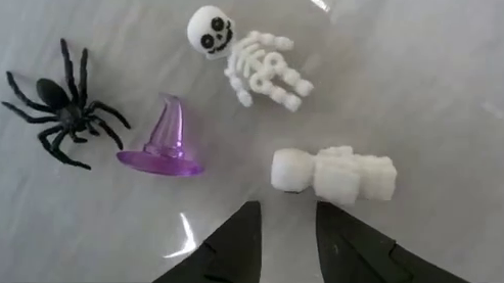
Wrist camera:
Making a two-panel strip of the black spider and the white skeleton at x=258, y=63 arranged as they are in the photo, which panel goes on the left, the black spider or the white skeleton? the black spider
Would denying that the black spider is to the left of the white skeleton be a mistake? yes
